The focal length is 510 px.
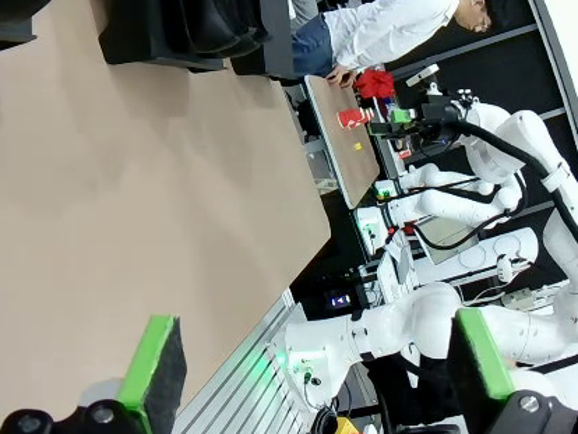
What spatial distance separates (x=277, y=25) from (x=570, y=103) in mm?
3888

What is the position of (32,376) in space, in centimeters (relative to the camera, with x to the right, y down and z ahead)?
(-19.7, 12.3, 34.2)

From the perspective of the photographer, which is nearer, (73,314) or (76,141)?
(73,314)

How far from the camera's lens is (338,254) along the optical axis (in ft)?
7.273

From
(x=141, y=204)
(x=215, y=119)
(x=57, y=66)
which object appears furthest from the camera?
(x=215, y=119)

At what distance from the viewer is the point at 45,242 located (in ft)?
1.307

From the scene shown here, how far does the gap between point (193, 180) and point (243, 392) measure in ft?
1.432

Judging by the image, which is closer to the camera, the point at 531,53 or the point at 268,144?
the point at 268,144

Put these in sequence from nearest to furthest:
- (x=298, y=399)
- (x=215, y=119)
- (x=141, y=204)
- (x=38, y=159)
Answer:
(x=38, y=159) < (x=141, y=204) < (x=215, y=119) < (x=298, y=399)

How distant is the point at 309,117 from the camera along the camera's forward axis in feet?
7.393

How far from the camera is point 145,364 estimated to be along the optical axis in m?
0.122

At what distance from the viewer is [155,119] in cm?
62.8

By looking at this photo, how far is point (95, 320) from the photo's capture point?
0.430m

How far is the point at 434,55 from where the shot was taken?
4297 mm

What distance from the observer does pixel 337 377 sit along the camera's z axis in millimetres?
1098

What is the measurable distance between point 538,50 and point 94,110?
14.551 feet

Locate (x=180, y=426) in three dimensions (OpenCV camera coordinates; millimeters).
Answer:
(-163, 312, 703)

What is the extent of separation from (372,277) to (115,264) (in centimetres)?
194.8

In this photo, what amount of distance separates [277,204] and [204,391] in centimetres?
36.7

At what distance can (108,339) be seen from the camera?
0.436m

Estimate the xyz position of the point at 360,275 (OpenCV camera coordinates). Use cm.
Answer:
(34.0, 28.1, 238.8)

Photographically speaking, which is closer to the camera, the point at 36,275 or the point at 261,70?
the point at 36,275

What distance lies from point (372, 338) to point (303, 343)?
5.93 inches
